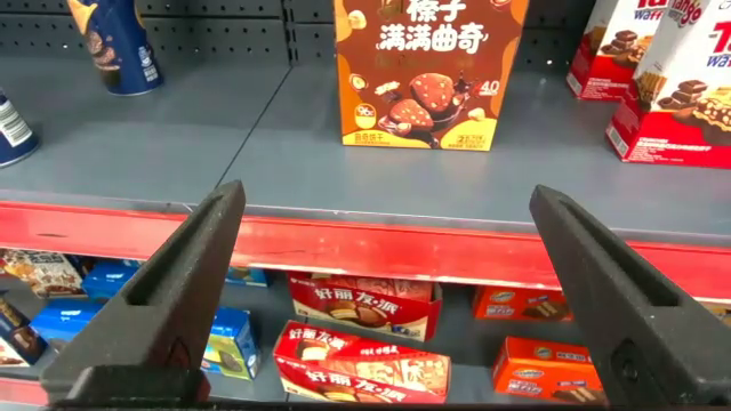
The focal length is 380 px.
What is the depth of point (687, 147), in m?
0.31
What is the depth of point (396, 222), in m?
0.28
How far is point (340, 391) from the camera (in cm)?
52.4
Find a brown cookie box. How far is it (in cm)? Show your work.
Pixel: (428, 69)
Opposite edges: (338, 75), (508, 75)
Size in pixels = 508 − 338 = 170 px
Physical size ≈ 13.3 cm
Distance from the camera = focal length × physical size / size in pixels = 380 × 13.3 / 170 = 29.7 cm
